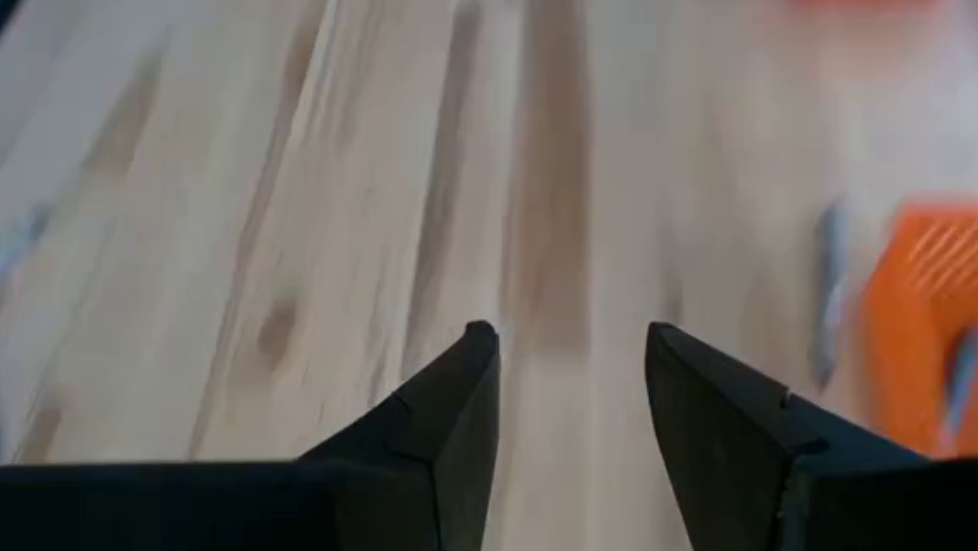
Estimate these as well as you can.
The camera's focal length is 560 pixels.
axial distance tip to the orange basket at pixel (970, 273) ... 123 millimeters
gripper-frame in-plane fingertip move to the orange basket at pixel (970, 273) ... right by 179 millimeters, down by 37 millimeters
